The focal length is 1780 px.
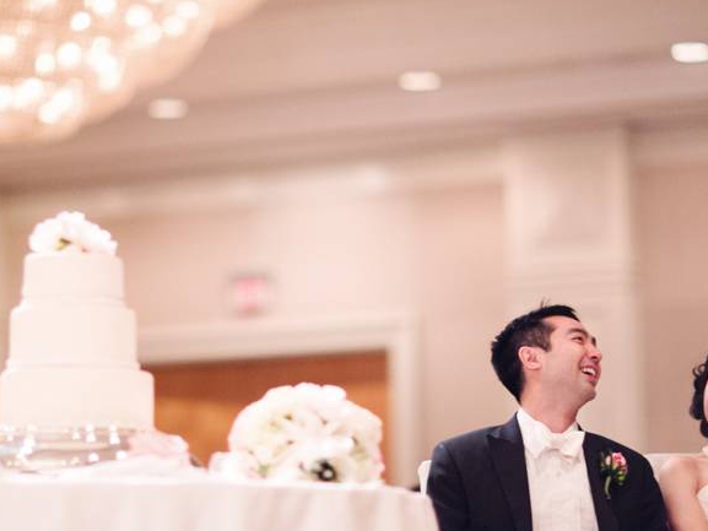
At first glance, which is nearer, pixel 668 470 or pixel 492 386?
pixel 668 470

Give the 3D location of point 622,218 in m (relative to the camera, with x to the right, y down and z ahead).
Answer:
(1.46, -0.25, 9.67)

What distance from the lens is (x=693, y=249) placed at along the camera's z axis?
9835 mm

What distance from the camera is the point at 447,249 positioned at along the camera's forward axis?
409 inches

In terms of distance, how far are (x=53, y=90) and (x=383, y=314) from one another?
3.83 m

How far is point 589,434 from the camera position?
5009 millimetres

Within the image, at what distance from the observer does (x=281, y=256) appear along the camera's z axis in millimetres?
10690

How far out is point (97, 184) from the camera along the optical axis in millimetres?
11174

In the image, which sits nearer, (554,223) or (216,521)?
(216,521)

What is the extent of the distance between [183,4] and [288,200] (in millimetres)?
3833

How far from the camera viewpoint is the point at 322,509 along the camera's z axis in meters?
3.95

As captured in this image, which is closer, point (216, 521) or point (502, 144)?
point (216, 521)

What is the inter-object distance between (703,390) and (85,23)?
2.81 meters

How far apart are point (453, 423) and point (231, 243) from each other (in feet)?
5.83

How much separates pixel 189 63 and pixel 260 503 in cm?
598

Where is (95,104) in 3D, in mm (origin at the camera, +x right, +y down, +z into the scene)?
(-1058, -657, 7239)

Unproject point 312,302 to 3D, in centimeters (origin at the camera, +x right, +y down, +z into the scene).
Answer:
(-25, 22, 1059)

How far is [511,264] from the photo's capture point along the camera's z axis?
992 centimetres

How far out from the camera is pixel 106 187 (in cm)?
1118

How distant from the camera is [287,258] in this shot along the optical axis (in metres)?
10.7

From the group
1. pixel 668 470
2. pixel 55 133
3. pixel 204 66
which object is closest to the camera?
pixel 668 470

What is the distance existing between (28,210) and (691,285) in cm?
422

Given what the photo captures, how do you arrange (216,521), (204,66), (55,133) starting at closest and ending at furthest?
(216,521) < (55,133) < (204,66)
